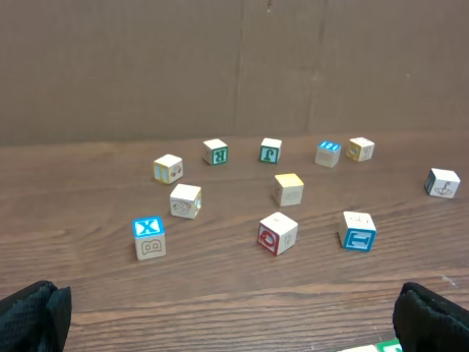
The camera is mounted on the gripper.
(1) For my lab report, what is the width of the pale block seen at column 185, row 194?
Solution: Close to 1.4 in.
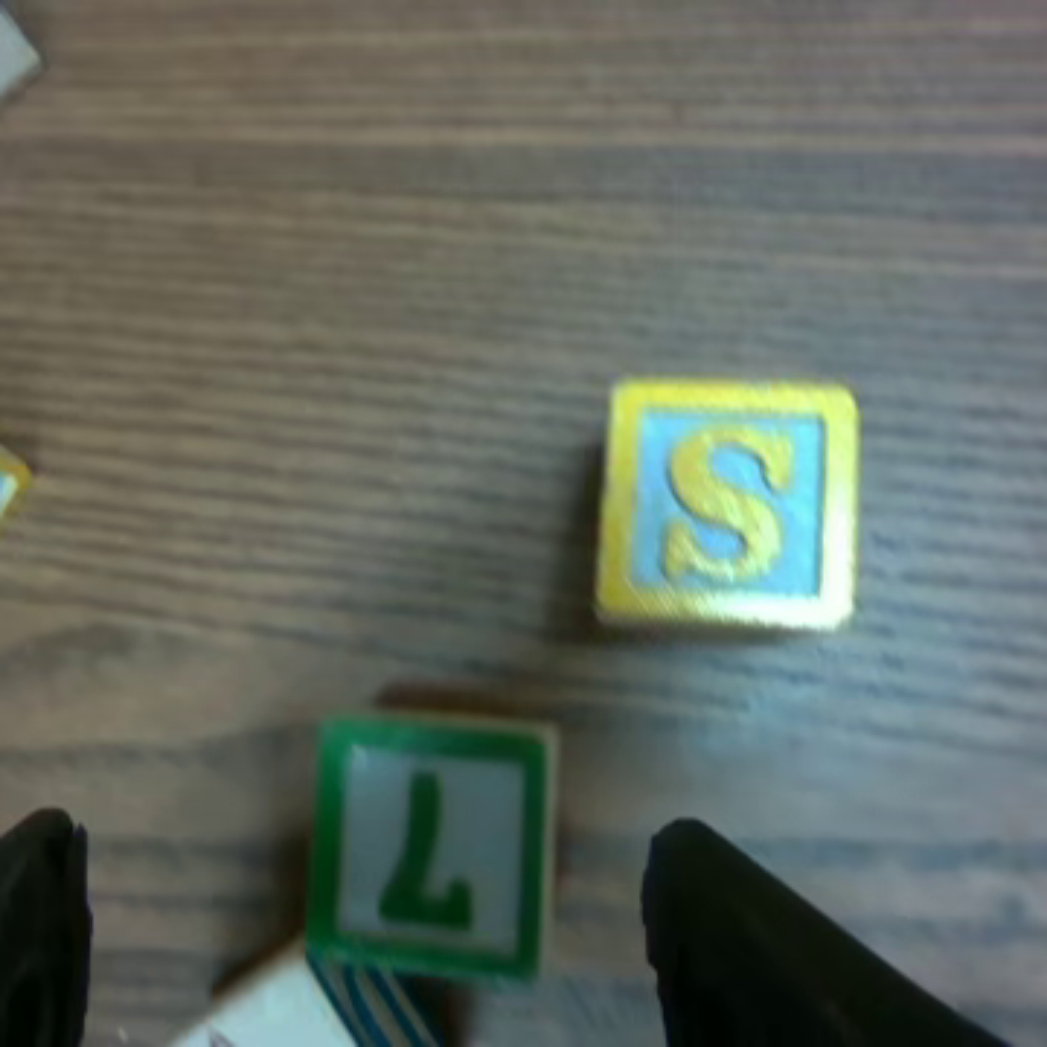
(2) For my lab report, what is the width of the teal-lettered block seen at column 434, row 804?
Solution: Close to 1.2 in.
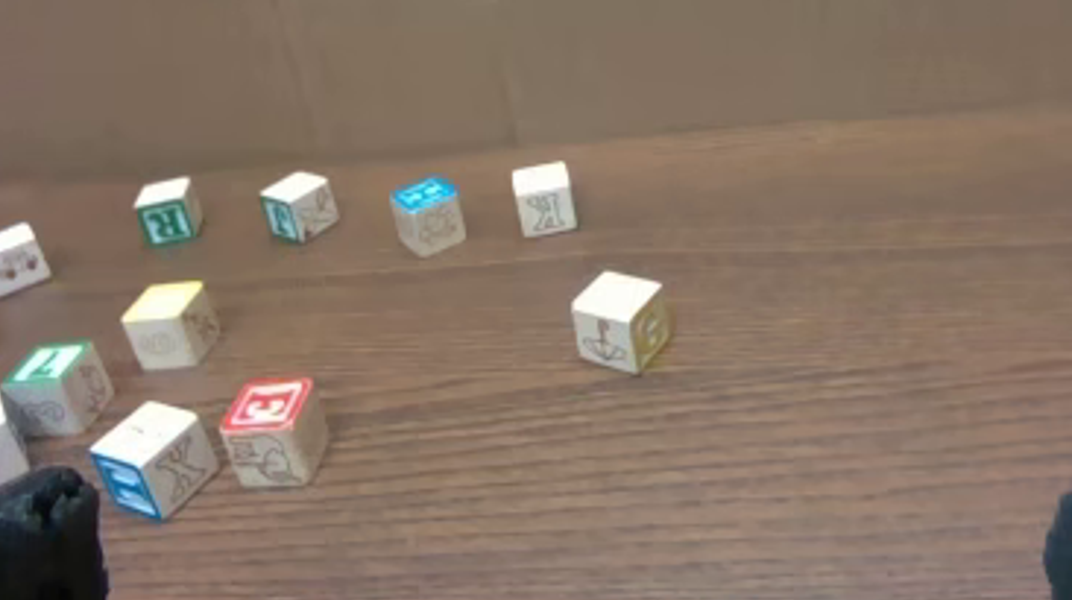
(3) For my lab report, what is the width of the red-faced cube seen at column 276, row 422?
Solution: Close to 1.5 in.
